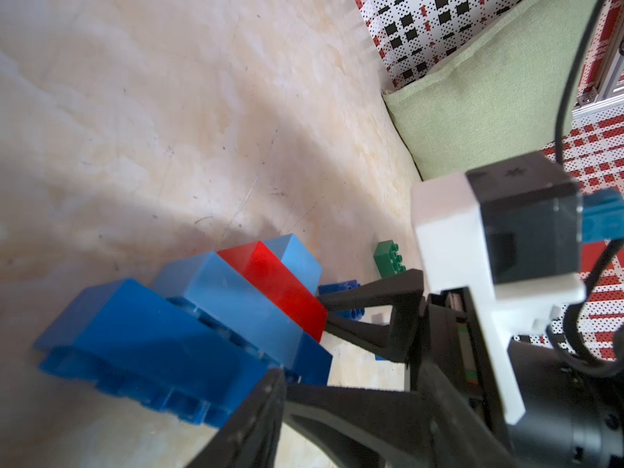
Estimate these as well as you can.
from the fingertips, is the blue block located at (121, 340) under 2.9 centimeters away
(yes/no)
No
